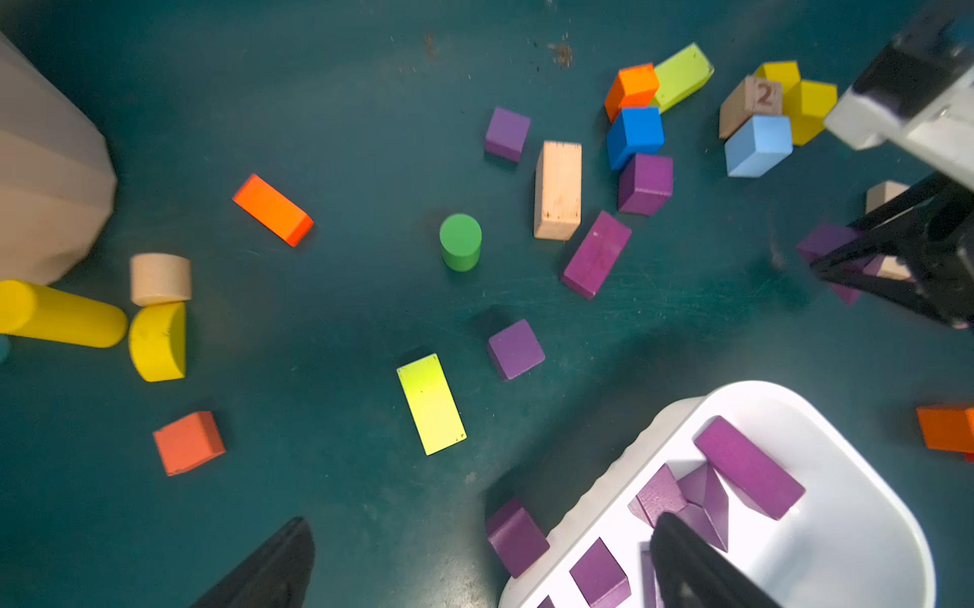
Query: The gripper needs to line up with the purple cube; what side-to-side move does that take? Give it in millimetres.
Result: Right: 21 mm.
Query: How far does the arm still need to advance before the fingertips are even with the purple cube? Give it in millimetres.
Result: ~73 mm.
